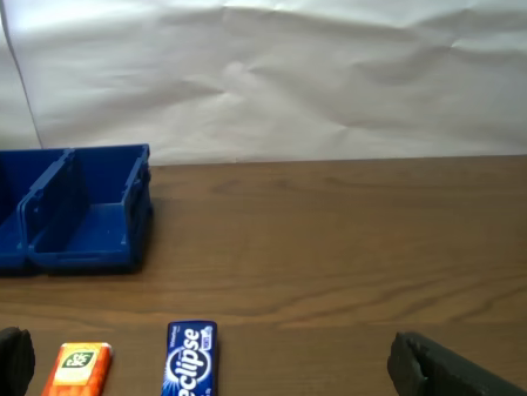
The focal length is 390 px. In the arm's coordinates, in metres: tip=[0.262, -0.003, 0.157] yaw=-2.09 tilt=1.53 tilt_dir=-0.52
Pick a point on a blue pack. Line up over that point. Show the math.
Blue pack: pixel (190, 369)
Spot straight below the gripper: below the image
Offset right in the image ≈ -0.023 m
Offset up in the image ≈ 0.089 m
Image right, in the arm's axes = (cos(yaw), sin(yaw)) = (cos(-2.09), sin(-2.09)) = (-0.496, -0.868)
Image up, in the arm's axes = (-sin(yaw), cos(yaw)) = (0.868, -0.496)
Move = offset right × image right + offset up × image up = -0.023 × (-0.496, -0.868) + 0.089 × (0.868, -0.496) = (0.089, -0.024) m
Goal = tip + move = (0.262, -0.003) + (0.089, -0.024) = (0.351, -0.027) m
Distance to move = √(0.089² + (-0.024)²) = 0.092 m
Lined up to begin with (within 0.02 m)? 0.092 ≥ 0.02, so no
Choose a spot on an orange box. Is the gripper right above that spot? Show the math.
Orange box: pixel (79, 377)
Spot straight below the gripper: below the image
Offset right in the image ≈ -0.098 m
Offset up in the image ≈ 0.091 m
Image right, in the arm's axes = (cos(yaw), sin(yaw)) = (cos(-2.09), sin(-2.09)) = (-0.496, -0.868)
Image up, in the arm's axes = (-sin(yaw), cos(yaw)) = (0.868, -0.496)
Move = offset right × image right + offset up × image up = -0.098 × (-0.496, -0.868) + 0.091 × (0.868, -0.496) = (0.128, 0.040) m
Goal = tip + move = (0.262, -0.003) + (0.128, 0.040) = (0.390, 0.037) m
Distance to move = √(0.128² + 0.040²) = 0.134 m
Lined up (within 0.02 m)? 0.134 ≥ 0.02, so no
